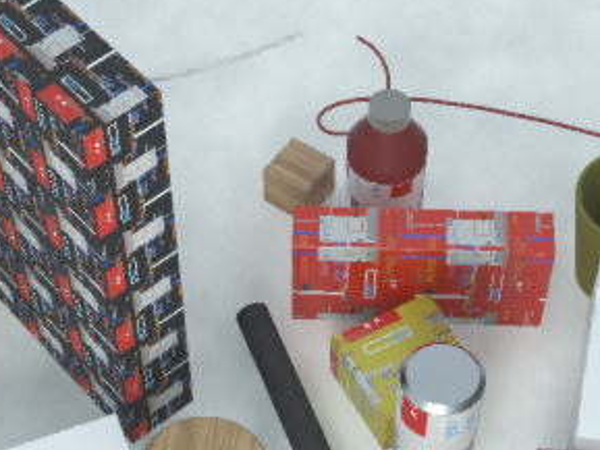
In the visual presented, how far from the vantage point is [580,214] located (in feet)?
3.745

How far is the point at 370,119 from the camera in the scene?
1.148m

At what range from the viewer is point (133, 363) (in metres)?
1.061

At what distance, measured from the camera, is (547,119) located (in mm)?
1309

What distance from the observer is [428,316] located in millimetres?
1146

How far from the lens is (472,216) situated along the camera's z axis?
114.0cm

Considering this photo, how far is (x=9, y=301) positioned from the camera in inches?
46.72

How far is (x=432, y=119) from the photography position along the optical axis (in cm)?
131.3
